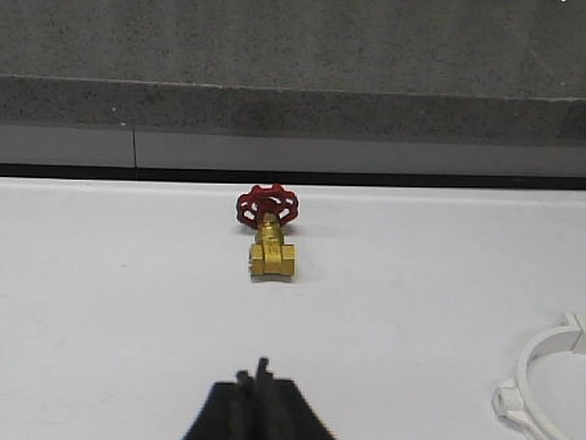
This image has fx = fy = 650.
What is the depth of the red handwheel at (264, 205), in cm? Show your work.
Physical span ≈ 5.0 cm
Edge pixels: (236, 208), (297, 203)
Apparent span = sqrt((297 - 236)^2 + (208 - 203)^2) = 61 px
Depth = focal length * physical span / apparent span = 650 * 5.0 / 61 = 53.3 cm
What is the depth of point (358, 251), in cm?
54.0
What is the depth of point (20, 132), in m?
0.56
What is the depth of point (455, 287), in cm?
51.3
